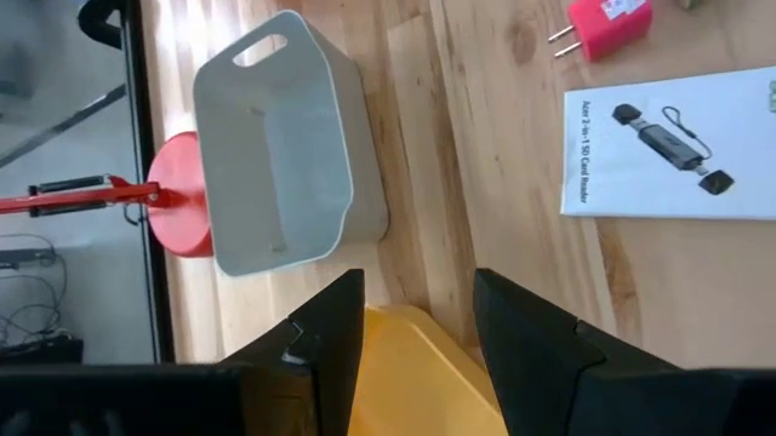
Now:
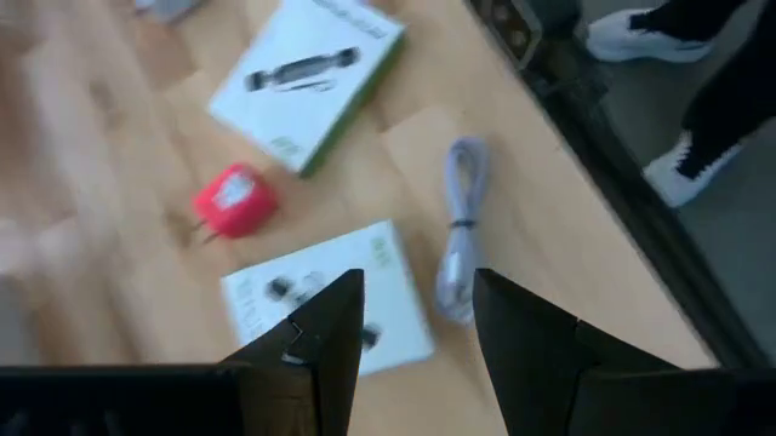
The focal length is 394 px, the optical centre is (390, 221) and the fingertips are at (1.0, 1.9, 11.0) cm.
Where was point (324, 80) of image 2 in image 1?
out of view
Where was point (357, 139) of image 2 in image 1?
out of view
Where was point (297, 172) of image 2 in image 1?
[684, 1]
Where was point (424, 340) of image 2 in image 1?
out of view
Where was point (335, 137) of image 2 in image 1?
out of view
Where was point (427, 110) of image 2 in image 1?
out of view
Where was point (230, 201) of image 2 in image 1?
[620, 10]
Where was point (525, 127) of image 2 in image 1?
out of view
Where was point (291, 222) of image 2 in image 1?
[654, 53]
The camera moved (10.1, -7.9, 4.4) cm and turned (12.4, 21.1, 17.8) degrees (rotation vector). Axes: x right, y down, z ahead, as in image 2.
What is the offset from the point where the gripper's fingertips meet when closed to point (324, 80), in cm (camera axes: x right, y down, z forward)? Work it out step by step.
Match in image 1: out of view, so can't triangulate
Depth by eye ≈ 26.1 cm
Right of the camera = (x - centre x) · depth / focal length = (324 - 390) · 26.1 / 394 = -4.4 cm
Down from the camera = (y - centre y) · depth / focal length = (80 - 221) · 26.1 / 394 = -9.3 cm
Offset = (right, down, depth) - fingertips = (-4.4, -9.3, 26.1) - (1.0, 1.9, 11.0) = (-5.4, -11.2, 15.1) cm
Between the fingers? no
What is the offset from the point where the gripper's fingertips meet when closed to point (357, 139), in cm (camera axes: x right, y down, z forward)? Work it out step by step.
Match in image 1: out of view, so can't triangulate
Depth by eye ≈ 26.8 cm
Right of the camera = (x - centre x) · depth / focal length = (357 - 390) · 26.8 / 394 = -2.2 cm
Down from the camera = (y - centre y) · depth / focal length = (139 - 221) · 26.8 / 394 = -5.6 cm
Offset = (right, down, depth) - fingertips = (-2.2, -5.6, 26.8) - (1.0, 1.9, 11.0) = (-3.2, -7.5, 15.8) cm
Between the fingers? no
